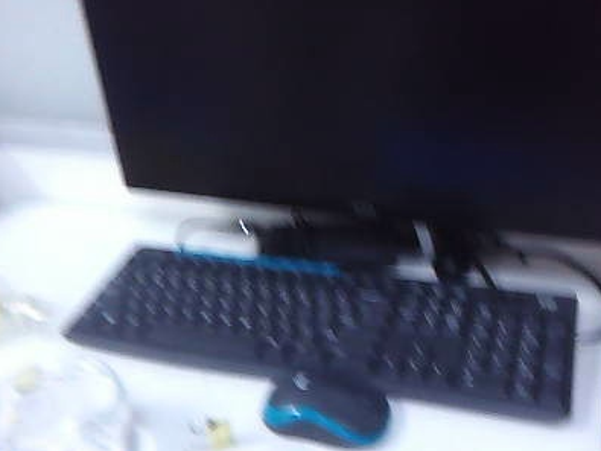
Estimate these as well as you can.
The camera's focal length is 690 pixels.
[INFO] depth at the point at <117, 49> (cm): 66.7
